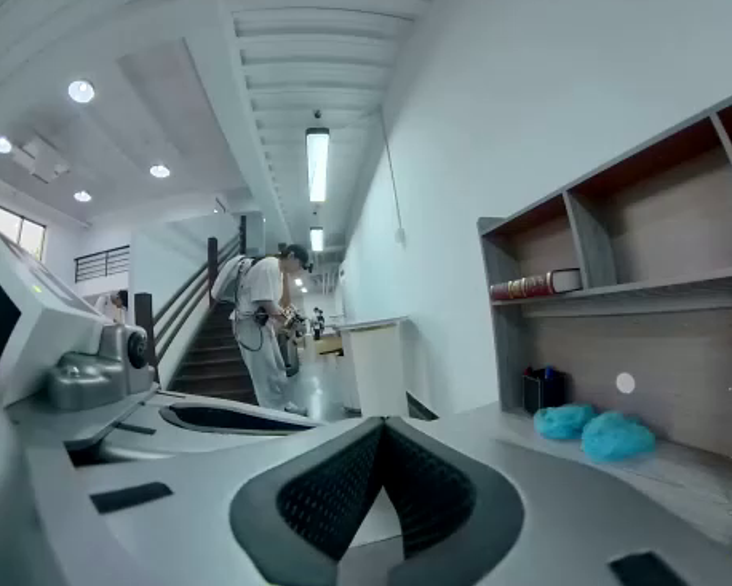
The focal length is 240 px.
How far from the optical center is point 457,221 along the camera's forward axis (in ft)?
3.336

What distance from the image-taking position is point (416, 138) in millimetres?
1294

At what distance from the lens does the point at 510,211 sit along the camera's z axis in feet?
2.282

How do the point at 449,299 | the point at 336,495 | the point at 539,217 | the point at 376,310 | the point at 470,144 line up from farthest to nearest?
1. the point at 376,310
2. the point at 449,299
3. the point at 470,144
4. the point at 539,217
5. the point at 336,495

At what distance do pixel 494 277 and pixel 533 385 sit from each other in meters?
0.330

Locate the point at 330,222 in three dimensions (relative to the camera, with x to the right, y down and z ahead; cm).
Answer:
(-59.8, -115.5, 391.2)

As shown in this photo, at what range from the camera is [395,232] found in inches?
69.73

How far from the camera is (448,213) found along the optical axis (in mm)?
1080

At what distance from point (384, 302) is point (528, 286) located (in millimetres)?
1763

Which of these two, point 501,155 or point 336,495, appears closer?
point 336,495

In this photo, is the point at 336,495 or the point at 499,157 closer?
the point at 336,495

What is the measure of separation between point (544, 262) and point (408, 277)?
1089 millimetres

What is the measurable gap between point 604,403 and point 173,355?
3.425m

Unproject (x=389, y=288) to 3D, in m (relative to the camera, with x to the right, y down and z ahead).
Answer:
(0.198, -0.042, 2.061)

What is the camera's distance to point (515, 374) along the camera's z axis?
0.623 m

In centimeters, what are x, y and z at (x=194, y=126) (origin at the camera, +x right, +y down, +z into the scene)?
(-178.6, -169.5, 196.0)

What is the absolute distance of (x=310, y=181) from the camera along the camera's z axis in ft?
7.982

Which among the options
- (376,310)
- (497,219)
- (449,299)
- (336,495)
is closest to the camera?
(336,495)

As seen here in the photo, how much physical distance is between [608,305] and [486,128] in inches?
28.98

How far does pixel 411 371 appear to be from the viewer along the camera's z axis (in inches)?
67.50

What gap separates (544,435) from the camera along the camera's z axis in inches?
16.52

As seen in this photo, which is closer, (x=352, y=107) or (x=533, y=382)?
(x=533, y=382)

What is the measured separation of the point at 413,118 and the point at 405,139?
16.9cm
